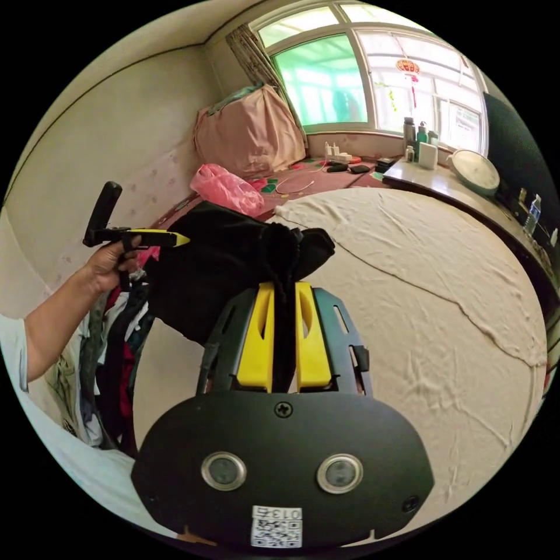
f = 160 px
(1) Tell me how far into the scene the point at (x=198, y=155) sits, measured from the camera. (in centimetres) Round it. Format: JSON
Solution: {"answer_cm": 148}
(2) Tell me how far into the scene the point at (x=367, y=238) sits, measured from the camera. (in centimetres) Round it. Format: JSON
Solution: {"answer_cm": 38}
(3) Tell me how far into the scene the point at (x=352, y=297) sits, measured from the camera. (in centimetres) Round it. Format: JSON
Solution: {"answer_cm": 30}
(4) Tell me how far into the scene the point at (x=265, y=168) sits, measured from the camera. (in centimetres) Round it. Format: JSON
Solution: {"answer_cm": 120}
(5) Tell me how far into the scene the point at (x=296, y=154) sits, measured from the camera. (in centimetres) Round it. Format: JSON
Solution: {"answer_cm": 122}
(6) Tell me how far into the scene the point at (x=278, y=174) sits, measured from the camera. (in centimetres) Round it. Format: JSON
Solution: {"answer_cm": 119}
